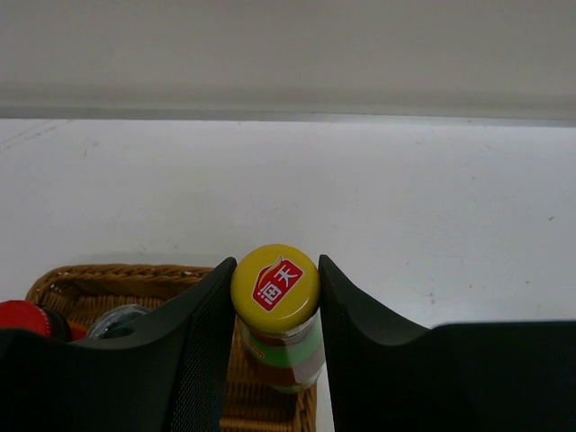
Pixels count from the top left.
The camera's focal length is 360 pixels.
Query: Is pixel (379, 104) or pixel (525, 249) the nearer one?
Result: pixel (525, 249)
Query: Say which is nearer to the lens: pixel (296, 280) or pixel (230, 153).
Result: pixel (296, 280)
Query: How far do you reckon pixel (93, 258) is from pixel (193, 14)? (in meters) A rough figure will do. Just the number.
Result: 0.31
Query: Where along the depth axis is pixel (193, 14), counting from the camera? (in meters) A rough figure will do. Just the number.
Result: 0.41
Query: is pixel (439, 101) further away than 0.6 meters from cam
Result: Nope
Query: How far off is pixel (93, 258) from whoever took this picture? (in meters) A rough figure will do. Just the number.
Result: 0.43
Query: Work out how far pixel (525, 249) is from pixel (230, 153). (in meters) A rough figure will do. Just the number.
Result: 0.38
